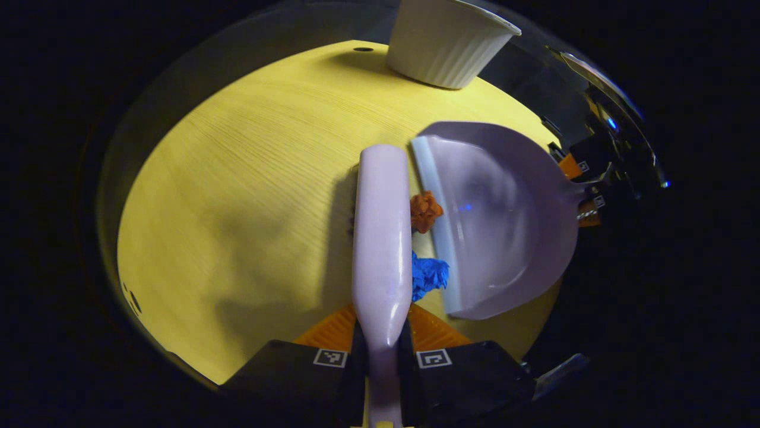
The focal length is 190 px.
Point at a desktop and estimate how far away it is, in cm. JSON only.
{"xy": [249, 178], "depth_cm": 16.0}
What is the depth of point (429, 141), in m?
0.188
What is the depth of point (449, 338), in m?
0.080
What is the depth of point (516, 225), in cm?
18.1
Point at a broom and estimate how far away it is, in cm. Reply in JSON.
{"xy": [382, 238], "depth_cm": 11.2}
